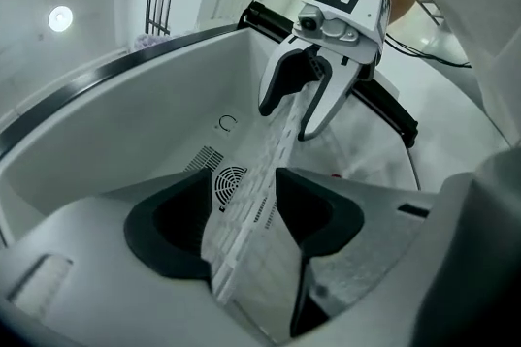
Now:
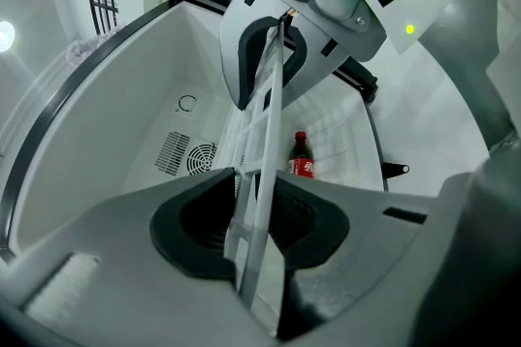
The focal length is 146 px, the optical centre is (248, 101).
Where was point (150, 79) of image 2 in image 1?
[206, 87]
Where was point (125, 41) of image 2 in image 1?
[202, 41]
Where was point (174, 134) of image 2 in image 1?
[208, 149]
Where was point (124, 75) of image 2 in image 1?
[191, 70]
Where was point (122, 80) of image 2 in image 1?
[188, 75]
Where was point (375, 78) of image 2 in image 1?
[416, 123]
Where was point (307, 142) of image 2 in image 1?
hidden
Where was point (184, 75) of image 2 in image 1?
[230, 96]
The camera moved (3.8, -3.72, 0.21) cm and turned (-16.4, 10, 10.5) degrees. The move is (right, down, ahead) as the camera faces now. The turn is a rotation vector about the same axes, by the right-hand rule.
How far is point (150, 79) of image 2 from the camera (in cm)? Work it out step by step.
In image 1: (206, 87)
Lens distortion: too large to triangulate
Depth ≈ 21.1 cm
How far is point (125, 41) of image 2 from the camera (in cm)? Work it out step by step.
In image 1: (202, 41)
Lens distortion: too large to triangulate
Depth ≈ 13.1 cm
